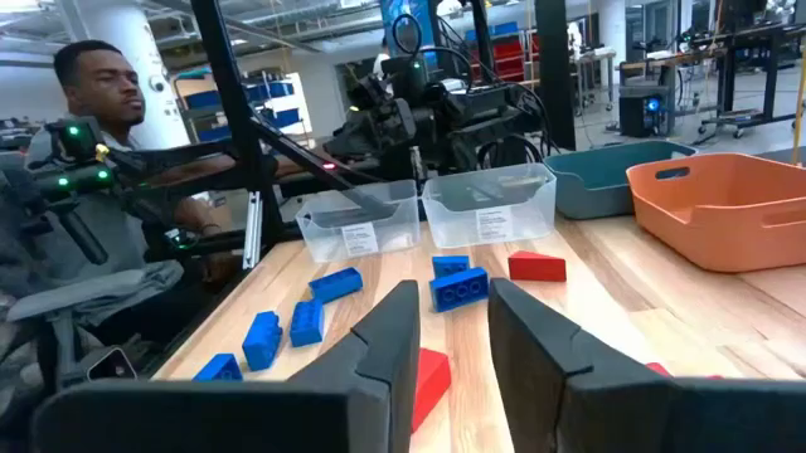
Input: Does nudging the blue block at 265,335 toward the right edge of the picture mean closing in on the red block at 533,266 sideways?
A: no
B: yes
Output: B: yes
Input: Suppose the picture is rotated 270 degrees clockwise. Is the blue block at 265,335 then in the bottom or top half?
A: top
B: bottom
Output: B: bottom
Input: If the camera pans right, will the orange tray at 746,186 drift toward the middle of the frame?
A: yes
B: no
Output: A: yes
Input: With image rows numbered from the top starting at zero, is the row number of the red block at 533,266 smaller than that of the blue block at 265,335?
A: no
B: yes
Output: B: yes
